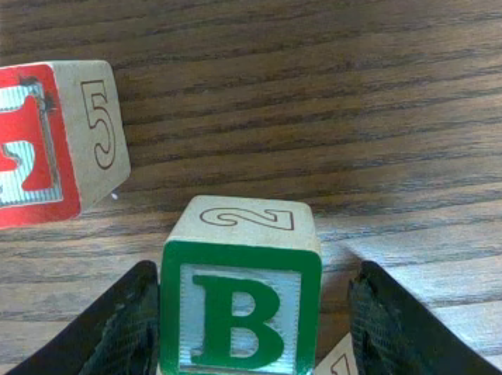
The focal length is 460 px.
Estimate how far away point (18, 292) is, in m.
0.12
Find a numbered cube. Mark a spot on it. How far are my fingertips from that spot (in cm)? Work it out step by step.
Where the fingertips would meet: pixel (246, 288), depth ≈ 9.5 cm
Numbered cube: pixel (17, 125), depth ≈ 8.3 cm
Ahead = object depth - fingertip depth = 8.3 - 9.5 = -1.2 cm
Right of the fingertips ≈ -4.2 cm
Down from the fingertips ≈ -3.4 cm
Distance = √(ahead² + right² + down²) = √((-1.2)² + (-4.2)² + (-3.4)²) = 5.5 cm
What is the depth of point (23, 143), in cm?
8.3
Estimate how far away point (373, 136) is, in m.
0.11
